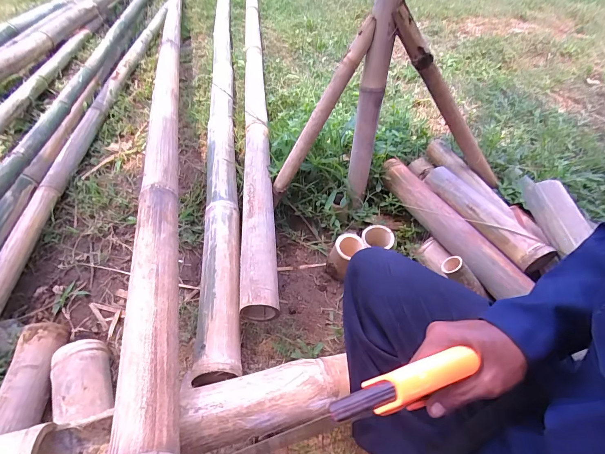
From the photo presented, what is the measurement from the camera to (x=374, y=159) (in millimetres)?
921

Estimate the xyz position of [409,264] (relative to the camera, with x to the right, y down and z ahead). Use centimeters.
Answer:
(18.2, 6.5, 55.9)

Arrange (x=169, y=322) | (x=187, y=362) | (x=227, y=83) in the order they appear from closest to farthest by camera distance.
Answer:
(x=169, y=322) < (x=187, y=362) < (x=227, y=83)

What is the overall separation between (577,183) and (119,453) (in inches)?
50.91

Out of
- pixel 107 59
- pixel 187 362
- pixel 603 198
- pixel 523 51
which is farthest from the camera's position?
pixel 523 51

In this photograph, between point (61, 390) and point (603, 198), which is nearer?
point (61, 390)

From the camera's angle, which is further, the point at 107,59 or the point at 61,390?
the point at 107,59

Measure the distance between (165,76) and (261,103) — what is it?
0.31m

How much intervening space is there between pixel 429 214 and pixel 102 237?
0.85 meters

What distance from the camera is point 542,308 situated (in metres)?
0.31

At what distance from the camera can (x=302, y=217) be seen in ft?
3.16

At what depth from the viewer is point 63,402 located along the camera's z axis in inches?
21.24

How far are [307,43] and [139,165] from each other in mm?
1063

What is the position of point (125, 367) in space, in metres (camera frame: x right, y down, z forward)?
(-0.232, 0.183, 0.427)

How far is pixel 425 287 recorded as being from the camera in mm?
520

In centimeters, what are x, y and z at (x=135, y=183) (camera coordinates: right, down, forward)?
(-50.2, -13.1, 98.5)

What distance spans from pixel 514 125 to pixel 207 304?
119.4cm

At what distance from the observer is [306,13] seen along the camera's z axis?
188.0 cm

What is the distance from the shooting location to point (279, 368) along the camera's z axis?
1.801 feet

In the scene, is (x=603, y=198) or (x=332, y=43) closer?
(x=603, y=198)

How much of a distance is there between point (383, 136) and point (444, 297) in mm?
603

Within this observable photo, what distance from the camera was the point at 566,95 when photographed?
52.47 inches

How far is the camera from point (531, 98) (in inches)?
51.43
